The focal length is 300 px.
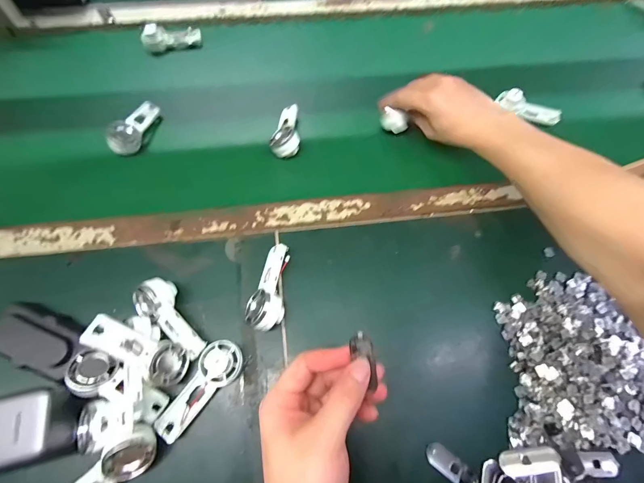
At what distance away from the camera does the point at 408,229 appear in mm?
379

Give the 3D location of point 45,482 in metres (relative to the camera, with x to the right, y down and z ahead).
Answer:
(-0.264, 0.230, 0.289)

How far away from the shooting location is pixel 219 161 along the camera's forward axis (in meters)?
0.47

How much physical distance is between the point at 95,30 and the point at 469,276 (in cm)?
73.2

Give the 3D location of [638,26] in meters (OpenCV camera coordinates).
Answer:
(0.638, -0.435, 0.612)

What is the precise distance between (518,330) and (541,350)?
26 mm

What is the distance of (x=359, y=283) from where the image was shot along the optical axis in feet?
1.17

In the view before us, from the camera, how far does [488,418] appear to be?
302 millimetres

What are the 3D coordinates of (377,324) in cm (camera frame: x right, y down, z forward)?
(6.4, 9.5, 34.4)

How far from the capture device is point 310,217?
38.4cm

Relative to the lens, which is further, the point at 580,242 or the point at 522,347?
the point at 522,347

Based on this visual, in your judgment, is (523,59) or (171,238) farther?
(523,59)

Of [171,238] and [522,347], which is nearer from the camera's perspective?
[522,347]

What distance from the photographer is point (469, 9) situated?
57.4cm

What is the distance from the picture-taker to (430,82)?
1.236 feet

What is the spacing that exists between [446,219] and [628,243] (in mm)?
167

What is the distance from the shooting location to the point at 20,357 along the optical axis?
28.7cm

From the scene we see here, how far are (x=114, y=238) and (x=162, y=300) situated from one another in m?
0.13

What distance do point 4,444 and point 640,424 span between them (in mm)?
566

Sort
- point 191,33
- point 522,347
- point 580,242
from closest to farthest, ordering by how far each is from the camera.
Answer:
point 580,242 < point 522,347 < point 191,33

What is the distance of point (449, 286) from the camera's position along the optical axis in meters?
0.35

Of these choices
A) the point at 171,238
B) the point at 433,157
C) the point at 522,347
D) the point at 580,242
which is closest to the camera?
the point at 580,242
